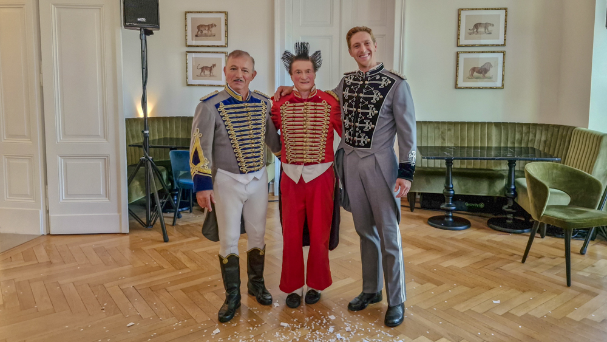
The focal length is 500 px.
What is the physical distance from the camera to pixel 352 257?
3.72 metres

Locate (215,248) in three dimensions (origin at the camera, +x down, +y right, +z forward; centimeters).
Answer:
(61, -68, 391)

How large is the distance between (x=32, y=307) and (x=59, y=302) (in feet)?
0.44

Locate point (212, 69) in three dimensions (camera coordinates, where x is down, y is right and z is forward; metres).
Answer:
(-1.20, -1.08, 5.95)

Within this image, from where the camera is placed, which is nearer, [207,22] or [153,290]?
[153,290]

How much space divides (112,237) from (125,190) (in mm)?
412

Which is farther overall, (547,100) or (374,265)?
(547,100)

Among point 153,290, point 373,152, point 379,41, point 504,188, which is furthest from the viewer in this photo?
point 379,41

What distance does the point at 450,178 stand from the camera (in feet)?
15.6

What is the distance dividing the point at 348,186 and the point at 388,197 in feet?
0.73

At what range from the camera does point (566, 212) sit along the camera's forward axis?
3342 millimetres

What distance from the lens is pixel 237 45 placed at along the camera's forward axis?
5.93m

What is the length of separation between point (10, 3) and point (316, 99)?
9.81 feet

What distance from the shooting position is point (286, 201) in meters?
2.74

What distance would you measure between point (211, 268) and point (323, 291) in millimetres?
859

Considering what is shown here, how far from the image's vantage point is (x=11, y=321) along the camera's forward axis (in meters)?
2.65

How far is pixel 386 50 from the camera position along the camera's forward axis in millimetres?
5797

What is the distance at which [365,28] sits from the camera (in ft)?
8.21

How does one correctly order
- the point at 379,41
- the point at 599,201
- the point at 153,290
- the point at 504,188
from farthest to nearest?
the point at 379,41 > the point at 504,188 > the point at 599,201 > the point at 153,290

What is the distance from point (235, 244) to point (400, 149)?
1.01 m

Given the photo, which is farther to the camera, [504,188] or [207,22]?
[207,22]

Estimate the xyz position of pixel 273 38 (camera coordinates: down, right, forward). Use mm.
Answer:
(-1542, -350, 5844)

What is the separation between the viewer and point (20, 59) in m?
4.12
